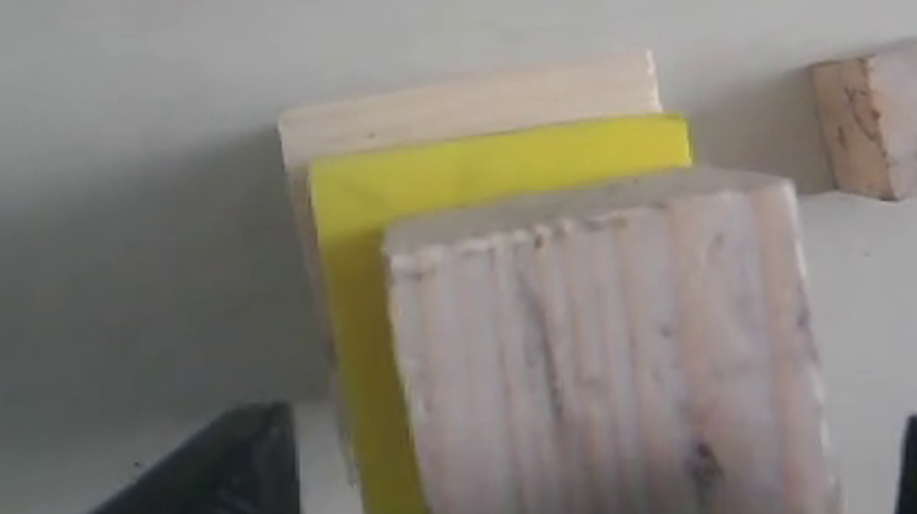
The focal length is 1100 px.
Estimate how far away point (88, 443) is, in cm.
29.6
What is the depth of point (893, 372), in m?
0.336
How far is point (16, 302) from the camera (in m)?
0.290
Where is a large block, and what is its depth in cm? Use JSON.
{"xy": [607, 354], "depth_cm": 12.5}
